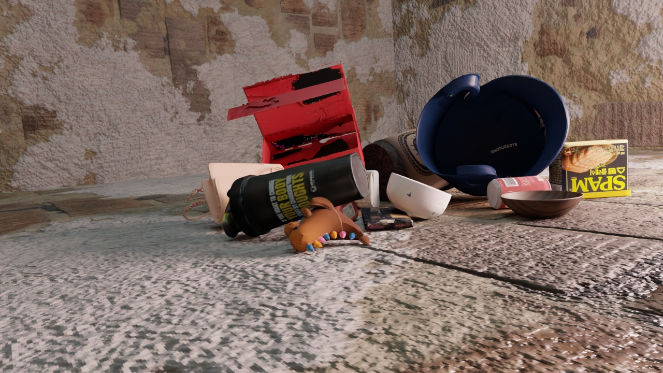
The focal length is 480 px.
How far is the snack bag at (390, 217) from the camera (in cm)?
78.3
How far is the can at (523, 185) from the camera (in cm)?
83.7
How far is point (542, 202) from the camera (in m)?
0.734
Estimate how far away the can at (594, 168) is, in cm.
91.5
